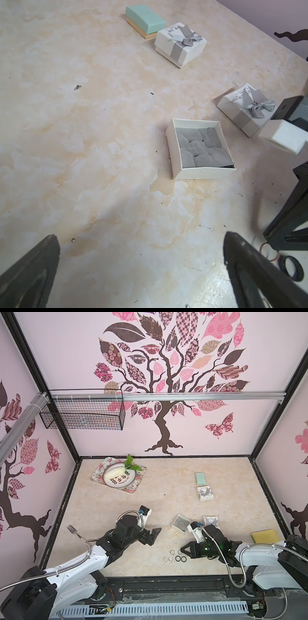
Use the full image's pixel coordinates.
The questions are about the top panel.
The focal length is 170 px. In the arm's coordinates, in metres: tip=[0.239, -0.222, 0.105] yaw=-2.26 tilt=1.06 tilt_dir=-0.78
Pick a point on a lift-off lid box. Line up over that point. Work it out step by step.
Lift-off lid box: pixel (203, 172)
Where the gripper would land: (124, 255)
Error right in the image ~ 0.094 m
Error up in the image ~ 0.085 m
Image right, in the arm's axes = (cos(yaw), sin(yaw)) = (cos(-2.26), sin(-2.26)) = (-0.636, -0.772)
Image up, in the arm's axes = (-sin(yaw), cos(yaw)) = (0.772, -0.636)
Move = error right * image right + error up * image up = 0.094 * (-0.636, -0.772) + 0.085 * (0.772, -0.636) = (0.006, -0.127) m
Target = tip + move = (0.239, -0.222) + (0.006, -0.127) = (0.245, -0.349) m
Length of the move = sqrt(0.006**2 + (-0.127)**2) = 0.127 m
Lined up to begin with (within 0.02 m)? 0.127 >= 0.02, so no
